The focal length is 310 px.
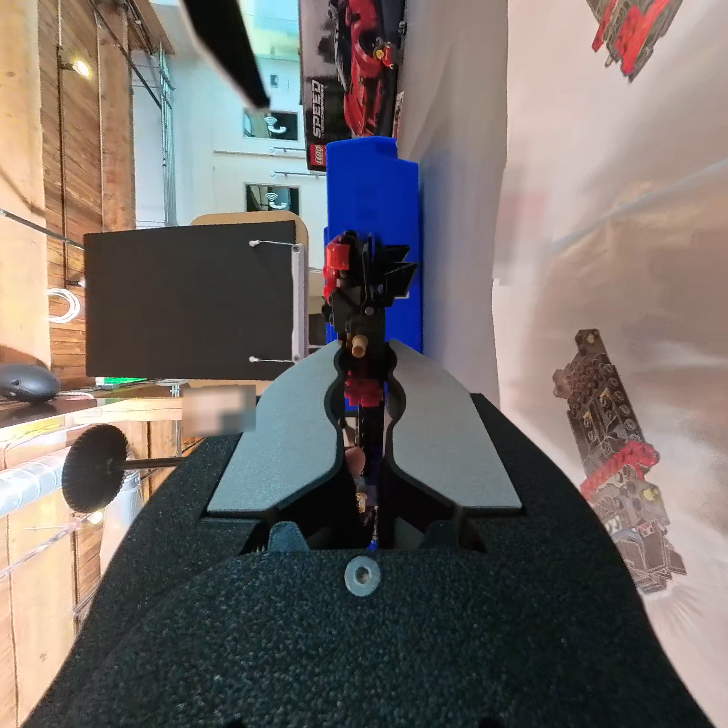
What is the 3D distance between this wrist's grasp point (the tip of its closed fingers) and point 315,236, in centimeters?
489.1

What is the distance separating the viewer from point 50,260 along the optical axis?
2.971 metres

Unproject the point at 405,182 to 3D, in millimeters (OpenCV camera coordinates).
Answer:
(46, -199, 334)

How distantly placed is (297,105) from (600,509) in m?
5.857

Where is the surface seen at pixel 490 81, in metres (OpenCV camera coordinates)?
(0.083, -0.187, 0.202)

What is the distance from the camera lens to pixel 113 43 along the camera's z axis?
364.8 centimetres

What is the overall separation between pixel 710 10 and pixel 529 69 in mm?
95

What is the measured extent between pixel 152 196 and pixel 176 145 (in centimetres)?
90.2

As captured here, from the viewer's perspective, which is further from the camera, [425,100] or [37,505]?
[37,505]

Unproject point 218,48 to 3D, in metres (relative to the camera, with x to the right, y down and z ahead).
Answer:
(-0.042, -0.091, 0.088)

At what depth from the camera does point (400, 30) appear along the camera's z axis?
418 millimetres

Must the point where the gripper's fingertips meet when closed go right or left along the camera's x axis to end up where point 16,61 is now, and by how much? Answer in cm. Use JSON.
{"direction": "left", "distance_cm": 278.2}

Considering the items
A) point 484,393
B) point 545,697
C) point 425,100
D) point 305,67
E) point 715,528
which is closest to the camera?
point 545,697

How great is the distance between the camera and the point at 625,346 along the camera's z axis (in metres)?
0.108

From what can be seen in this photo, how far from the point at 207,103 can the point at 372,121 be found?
5.526 m

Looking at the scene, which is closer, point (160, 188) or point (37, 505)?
point (37, 505)

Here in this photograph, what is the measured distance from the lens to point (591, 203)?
123 mm

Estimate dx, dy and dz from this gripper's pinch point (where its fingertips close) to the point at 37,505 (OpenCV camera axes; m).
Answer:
(-2.703, 1.178, 2.384)

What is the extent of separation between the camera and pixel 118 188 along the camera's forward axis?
371.7cm

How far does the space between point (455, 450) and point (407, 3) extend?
604mm

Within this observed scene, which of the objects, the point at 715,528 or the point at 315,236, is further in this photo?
the point at 315,236

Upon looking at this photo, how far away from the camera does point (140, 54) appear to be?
394.7 centimetres

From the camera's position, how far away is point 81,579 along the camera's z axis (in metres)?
3.271

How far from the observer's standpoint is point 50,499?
253.8 cm

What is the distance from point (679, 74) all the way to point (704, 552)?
14.1cm

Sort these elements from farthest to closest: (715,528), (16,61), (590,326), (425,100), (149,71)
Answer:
(149,71) > (16,61) > (425,100) > (590,326) > (715,528)

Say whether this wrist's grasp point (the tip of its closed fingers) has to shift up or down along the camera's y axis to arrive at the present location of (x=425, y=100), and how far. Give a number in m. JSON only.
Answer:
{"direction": "up", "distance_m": 0.280}
